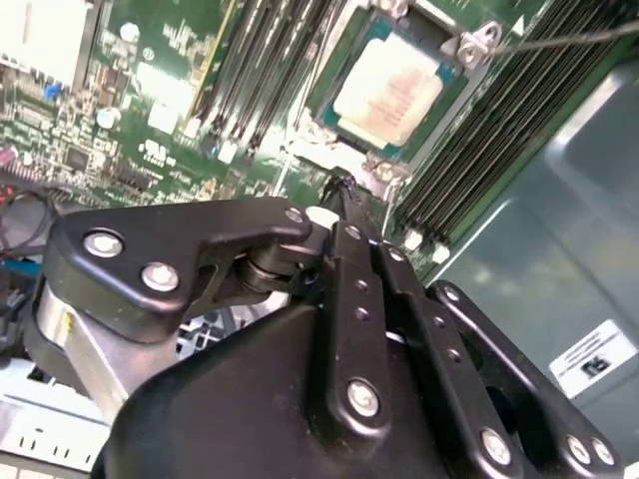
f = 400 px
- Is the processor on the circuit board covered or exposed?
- Exposed
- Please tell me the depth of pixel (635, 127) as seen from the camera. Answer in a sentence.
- From where the picture was taken, pixel (635, 127) is about 17.4 centimetres away.
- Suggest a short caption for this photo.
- A black robotic gripper works above a green computer motherboard.
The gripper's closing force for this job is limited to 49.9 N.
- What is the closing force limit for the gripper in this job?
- The closing force limit is 49.9 N.
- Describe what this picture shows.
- A black multi-jointed robotic gripper reaches over a green computer circuit board with a processor in its socket and rows of long dark slots on either side.
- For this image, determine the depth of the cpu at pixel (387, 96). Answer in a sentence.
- The distance from the camera to the cpu at pixel (387, 96) comes out to 19.5 centimetres.
